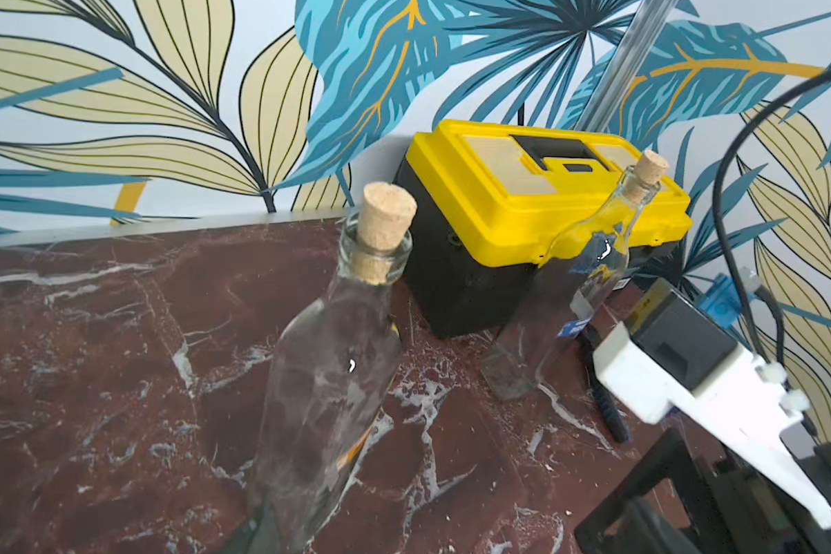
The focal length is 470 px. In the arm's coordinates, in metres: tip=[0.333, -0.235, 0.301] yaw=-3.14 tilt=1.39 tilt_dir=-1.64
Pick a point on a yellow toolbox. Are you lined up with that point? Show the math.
Yellow toolbox: pixel (543, 202)
Going straight down, the gripper lands: below the picture
Gap right in the picture ~ 0.137 m
Gap up in the picture ~ 0.344 m
Picture right, in the arm's axes = (cos(yaw), sin(yaw)) = (cos(-3.14), sin(-3.14)) = (-1.000, -0.002)
Picture up, in the arm's axes = (-sin(yaw), cos(yaw)) = (0.002, -1.000)
Move = gap right * picture right + gap up * picture up = 0.137 * (-1.000, -0.002) + 0.344 * (0.002, -1.000) = (-0.136, -0.344) m
New position = tip + move = (0.333, -0.235) + (-0.136, -0.344) = (0.197, -0.579) m
Length of the move = sqrt((-0.136)**2 + (-0.344)**2) = 0.370 m
Lined up (within 0.02 m)? 0.370 >= 0.02, so no
